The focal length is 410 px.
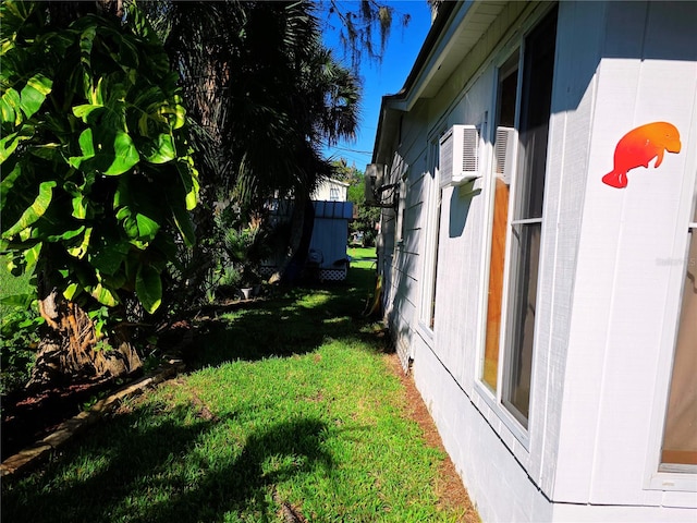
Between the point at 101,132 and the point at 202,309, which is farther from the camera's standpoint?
the point at 202,309

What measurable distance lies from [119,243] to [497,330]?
9.74ft

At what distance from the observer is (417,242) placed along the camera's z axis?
5.18 m

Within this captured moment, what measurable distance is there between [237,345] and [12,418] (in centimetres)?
290

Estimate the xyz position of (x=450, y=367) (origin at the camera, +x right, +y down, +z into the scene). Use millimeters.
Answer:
(812, 847, 3250)

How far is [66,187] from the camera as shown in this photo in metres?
3.10

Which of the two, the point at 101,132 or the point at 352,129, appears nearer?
the point at 101,132

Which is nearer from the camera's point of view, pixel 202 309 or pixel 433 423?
pixel 433 423

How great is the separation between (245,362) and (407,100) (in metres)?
3.86

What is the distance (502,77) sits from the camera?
2605 mm

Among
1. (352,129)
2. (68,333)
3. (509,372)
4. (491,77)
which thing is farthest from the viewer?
(352,129)

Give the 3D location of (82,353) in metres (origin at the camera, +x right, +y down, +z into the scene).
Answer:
(-2.76, 0.95, 4.23)

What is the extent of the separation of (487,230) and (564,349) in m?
1.13

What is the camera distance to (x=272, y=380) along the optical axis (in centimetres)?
466

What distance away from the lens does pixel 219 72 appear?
5551mm

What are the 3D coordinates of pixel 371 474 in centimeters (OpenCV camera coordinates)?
(17, 153, 294)

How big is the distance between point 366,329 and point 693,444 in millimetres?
6011

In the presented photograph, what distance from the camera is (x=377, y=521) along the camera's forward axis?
2.47 m

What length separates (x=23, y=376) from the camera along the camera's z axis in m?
3.92

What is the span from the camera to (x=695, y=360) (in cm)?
162

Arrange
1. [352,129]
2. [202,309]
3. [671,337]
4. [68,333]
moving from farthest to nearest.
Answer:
[352,129]
[202,309]
[68,333]
[671,337]

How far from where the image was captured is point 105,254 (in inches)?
130

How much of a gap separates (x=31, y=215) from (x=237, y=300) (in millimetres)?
7326
